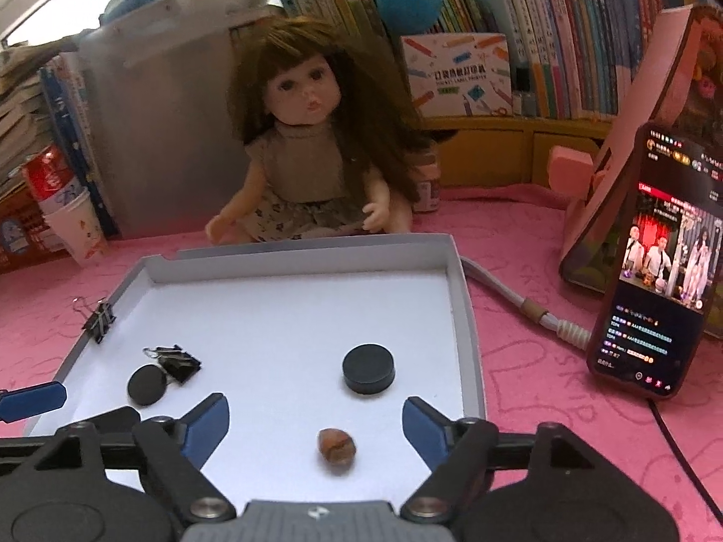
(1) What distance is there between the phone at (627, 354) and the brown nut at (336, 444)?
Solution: 19.1 centimetres.
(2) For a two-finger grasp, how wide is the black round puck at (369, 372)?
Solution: 3.3 centimetres.
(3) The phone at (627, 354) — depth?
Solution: 17.5 centimetres.
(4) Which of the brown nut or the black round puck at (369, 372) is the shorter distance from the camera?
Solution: The brown nut.
